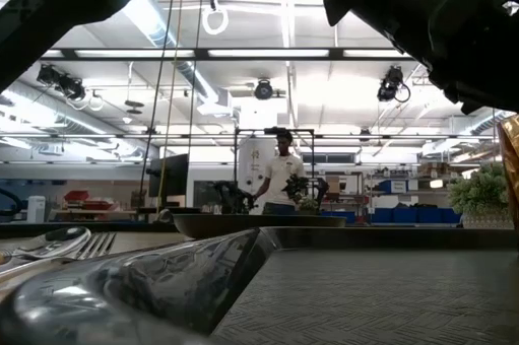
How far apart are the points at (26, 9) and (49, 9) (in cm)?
2.1
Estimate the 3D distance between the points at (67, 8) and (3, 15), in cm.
6.3
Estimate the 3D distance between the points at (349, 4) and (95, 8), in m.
0.28
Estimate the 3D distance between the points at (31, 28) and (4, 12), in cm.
3.0
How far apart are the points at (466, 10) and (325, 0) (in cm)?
14.3
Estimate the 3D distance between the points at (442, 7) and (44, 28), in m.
0.40
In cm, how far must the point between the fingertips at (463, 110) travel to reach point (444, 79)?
22.4
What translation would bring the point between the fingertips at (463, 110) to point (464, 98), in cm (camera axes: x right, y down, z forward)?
-11.2, 3.9, -22.6
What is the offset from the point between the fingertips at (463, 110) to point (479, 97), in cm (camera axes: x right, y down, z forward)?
-10.7, 4.2, -24.1
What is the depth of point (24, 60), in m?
0.37
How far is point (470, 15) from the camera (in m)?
0.19
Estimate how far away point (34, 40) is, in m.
0.36
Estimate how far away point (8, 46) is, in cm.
34.9
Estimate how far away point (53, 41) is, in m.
0.38
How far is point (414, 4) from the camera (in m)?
0.27
